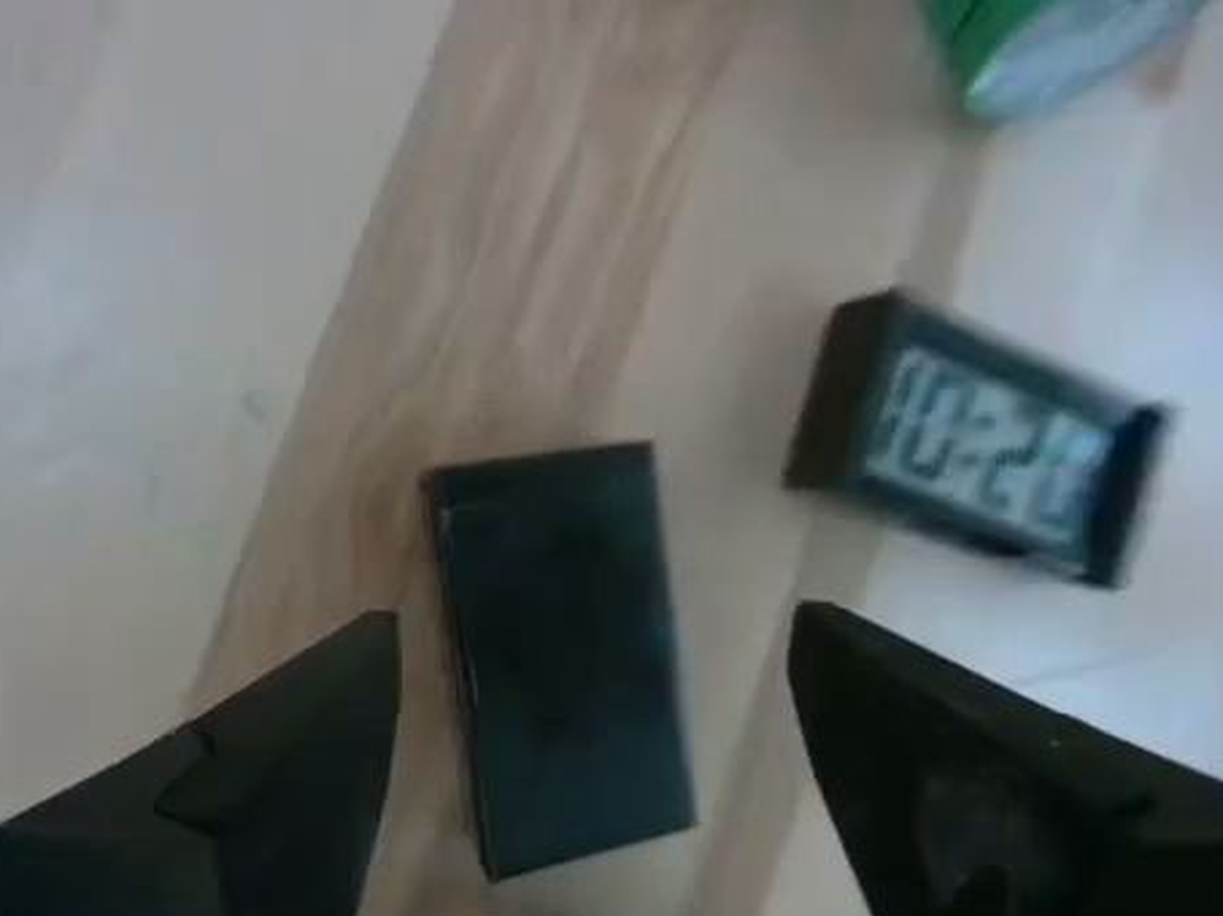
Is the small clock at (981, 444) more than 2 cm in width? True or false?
true

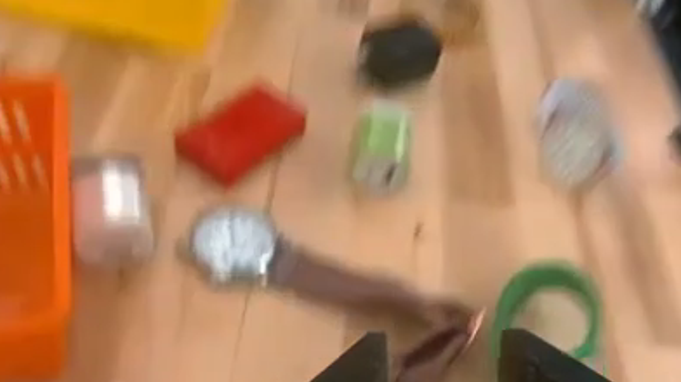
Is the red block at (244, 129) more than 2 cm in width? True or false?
true

